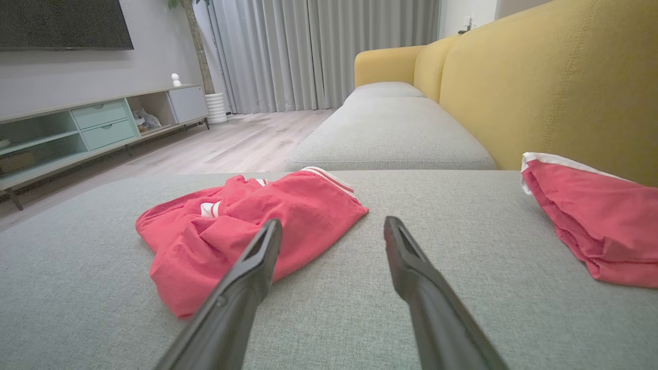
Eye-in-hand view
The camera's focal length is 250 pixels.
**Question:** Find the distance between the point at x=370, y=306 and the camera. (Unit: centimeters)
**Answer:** 20.5 cm.

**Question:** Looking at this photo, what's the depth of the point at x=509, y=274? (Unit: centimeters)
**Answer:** 22.0 cm.

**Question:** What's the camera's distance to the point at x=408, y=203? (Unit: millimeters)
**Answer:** 330 mm.

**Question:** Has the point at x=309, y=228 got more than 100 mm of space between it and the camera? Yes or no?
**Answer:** Yes.

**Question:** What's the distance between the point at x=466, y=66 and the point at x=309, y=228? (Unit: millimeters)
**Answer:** 1118 mm.

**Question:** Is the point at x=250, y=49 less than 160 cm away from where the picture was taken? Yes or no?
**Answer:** No.

